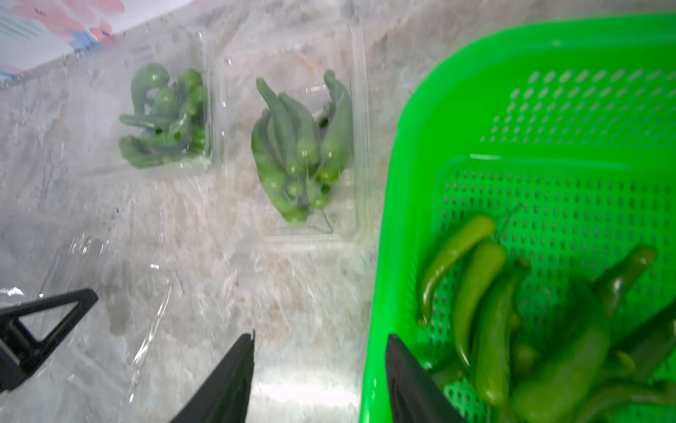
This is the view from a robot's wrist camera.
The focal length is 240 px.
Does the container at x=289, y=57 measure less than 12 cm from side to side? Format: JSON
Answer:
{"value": false}
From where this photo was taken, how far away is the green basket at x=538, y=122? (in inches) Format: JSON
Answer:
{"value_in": 6}
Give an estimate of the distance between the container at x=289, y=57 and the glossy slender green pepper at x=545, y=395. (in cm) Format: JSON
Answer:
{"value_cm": 34}
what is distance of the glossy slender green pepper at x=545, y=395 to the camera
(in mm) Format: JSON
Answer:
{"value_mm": 137}
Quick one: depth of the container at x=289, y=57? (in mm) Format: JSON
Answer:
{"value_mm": 271}
